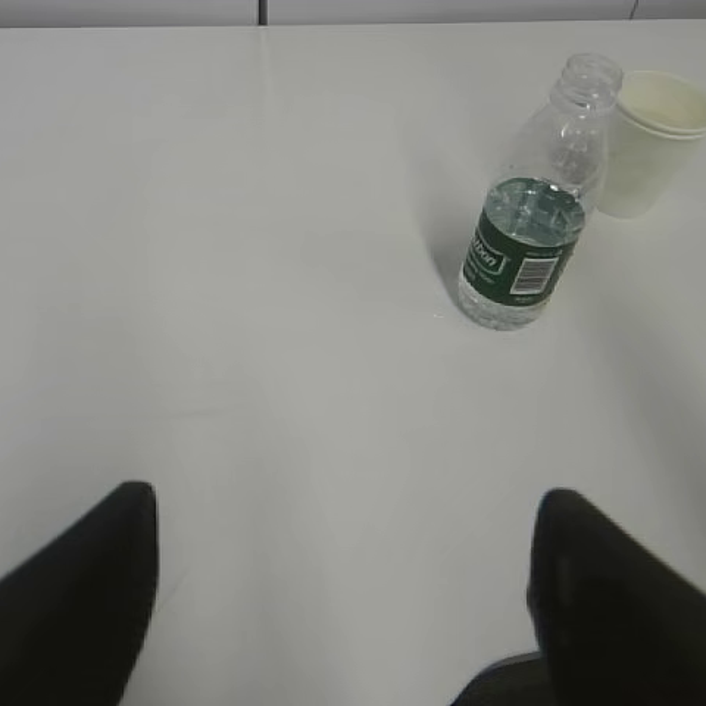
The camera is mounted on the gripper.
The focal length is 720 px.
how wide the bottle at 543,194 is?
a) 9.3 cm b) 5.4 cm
b) 5.4 cm
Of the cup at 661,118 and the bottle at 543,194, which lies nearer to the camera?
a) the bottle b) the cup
a) the bottle
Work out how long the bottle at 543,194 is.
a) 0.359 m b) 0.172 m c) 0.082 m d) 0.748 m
b) 0.172 m
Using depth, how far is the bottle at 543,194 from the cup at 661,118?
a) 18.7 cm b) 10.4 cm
a) 18.7 cm
